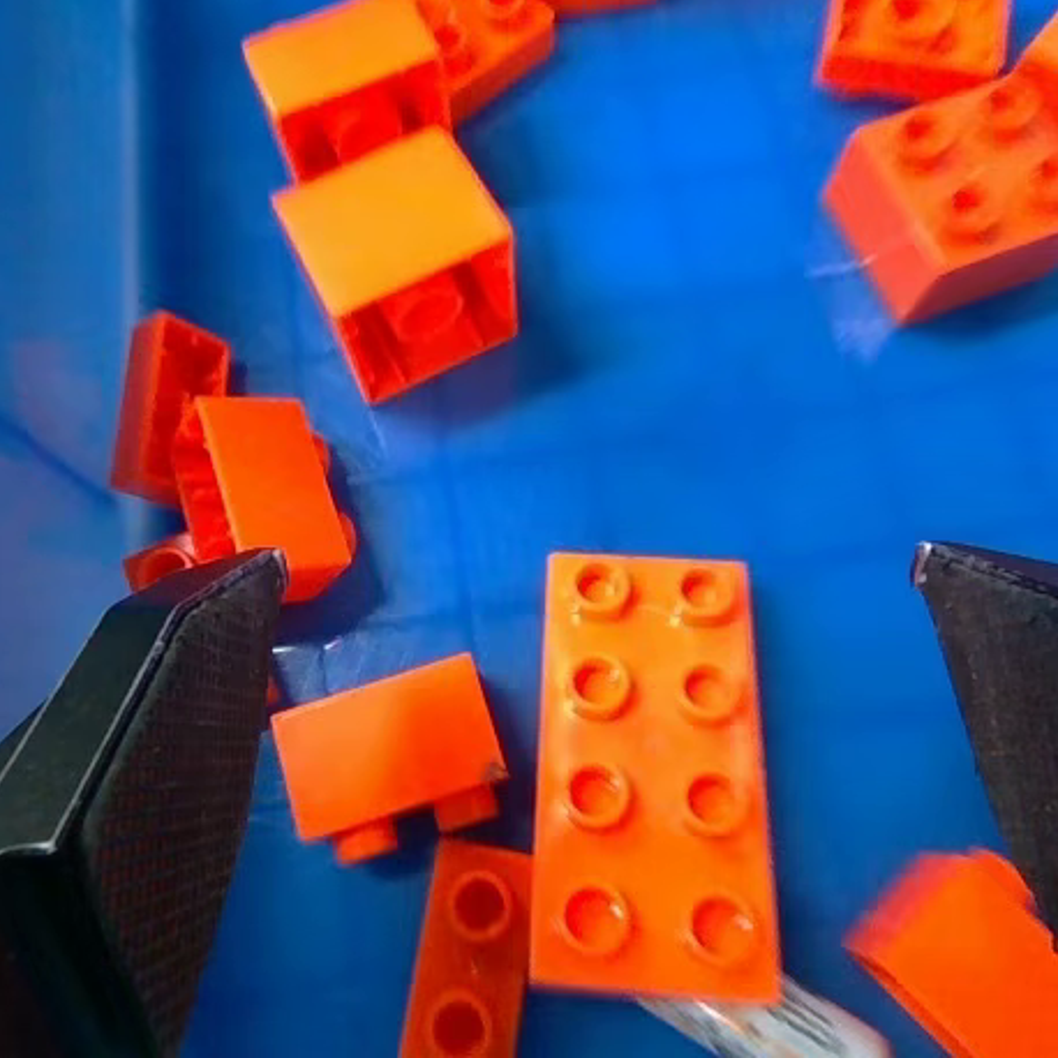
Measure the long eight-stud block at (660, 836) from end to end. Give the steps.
True span: about 5.6 cm
Edge pixels: (653, 999), (673, 560)
Apparent span = sqrt((673 - 653)^2 + (999 - 560)^2) = 439 px
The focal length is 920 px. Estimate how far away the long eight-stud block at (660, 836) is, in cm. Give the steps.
Depth = focal length * true span / apparent span = 920 * 5.6 / 439 = 11.7 cm
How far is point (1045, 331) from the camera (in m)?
0.154
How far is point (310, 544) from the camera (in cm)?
13.6
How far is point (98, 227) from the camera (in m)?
0.160
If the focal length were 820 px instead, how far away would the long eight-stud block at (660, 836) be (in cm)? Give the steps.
Depth = focal length * true span / apparent span = 820 * 5.6 / 439 = 10.5 cm
